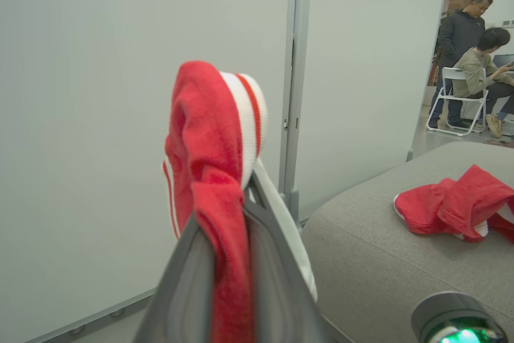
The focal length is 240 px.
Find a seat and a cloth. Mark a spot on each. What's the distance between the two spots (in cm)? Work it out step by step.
Seat: at (451, 73), depth ≈ 228.7 cm
Cloth: at (472, 62), depth ≈ 210.2 cm
Gap across the image ≈ 6.9 cm
Depth gap = 228.7 - 210.2 = 18.5 cm
Total distance = √(gap across the image² + depth gap²) = √(6.9² + 18.5²) = 19.7 cm
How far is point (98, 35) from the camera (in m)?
0.418
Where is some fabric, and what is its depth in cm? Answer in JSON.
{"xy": [383, 266], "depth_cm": 41.2}
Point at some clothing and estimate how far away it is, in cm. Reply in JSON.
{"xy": [461, 29], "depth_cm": 217.2}
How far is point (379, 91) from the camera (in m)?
0.968
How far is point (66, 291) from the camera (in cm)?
51.8
